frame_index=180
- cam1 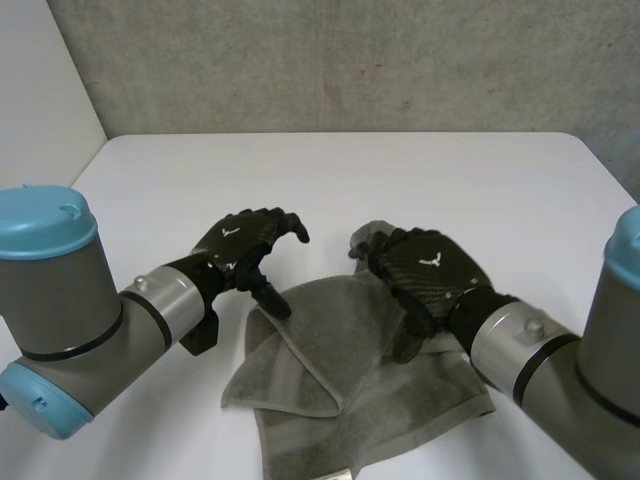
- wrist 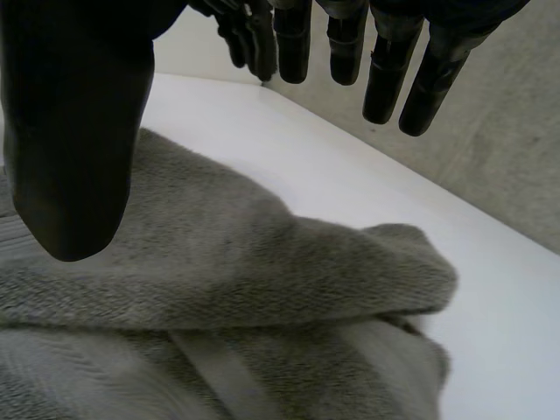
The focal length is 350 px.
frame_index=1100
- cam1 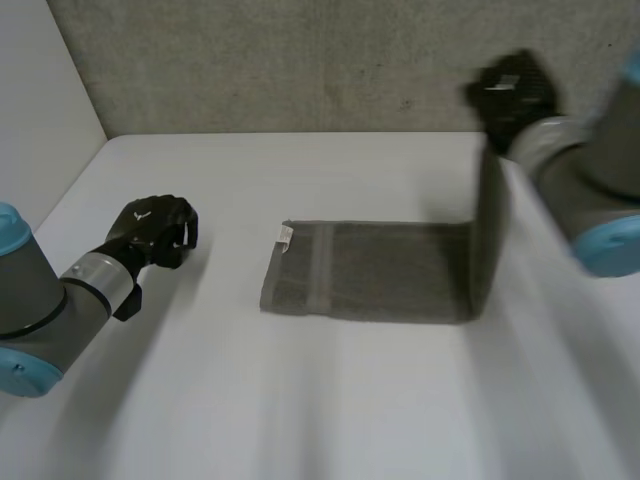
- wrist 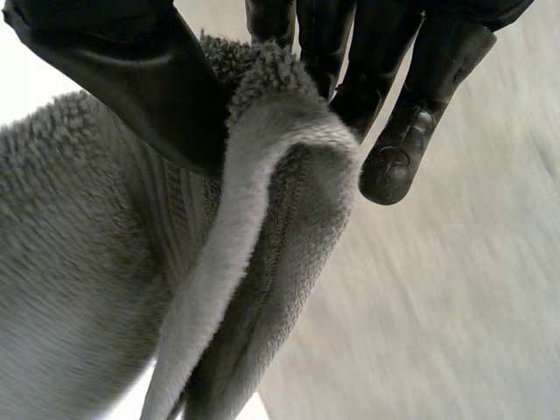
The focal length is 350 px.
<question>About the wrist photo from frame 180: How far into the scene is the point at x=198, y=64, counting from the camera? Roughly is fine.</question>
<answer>~879 mm</answer>
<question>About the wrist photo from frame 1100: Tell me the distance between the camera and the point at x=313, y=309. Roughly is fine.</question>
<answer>~585 mm</answer>
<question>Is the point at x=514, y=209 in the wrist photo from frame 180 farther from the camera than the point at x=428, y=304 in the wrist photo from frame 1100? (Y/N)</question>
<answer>Y</answer>
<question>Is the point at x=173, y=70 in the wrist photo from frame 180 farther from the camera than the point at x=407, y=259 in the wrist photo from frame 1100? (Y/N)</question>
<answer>Y</answer>
